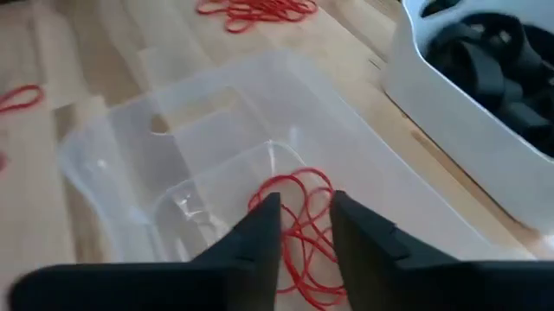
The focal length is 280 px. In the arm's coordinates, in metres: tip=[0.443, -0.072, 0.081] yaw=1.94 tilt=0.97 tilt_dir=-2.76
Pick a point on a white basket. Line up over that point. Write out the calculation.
White basket: at (505, 163)
Where the gripper would land: (300, 261)
Error right in the picture ≈ 0.136 m
Error up in the picture ≈ 0.055 m
Picture right, in the arm's axes = (cos(yaw), sin(yaw)) = (cos(1.94), sin(1.94)) = (-0.361, 0.933)
Picture up, in the arm's axes = (-sin(yaw), cos(yaw)) = (-0.933, -0.361)
Move = error right × picture right + error up × picture up = 0.136 × (-0.361, 0.933) + 0.055 × (-0.933, -0.361) = (-0.100, 0.107) m
New position = tip + move = (0.443, -0.072) + (-0.100, 0.107) = (0.343, 0.035) m
Distance to move = √((-0.100)² + 0.107²) = 0.146 m
Lined up before moving (within 0.02 m)? 0.146 ≥ 0.02, so no
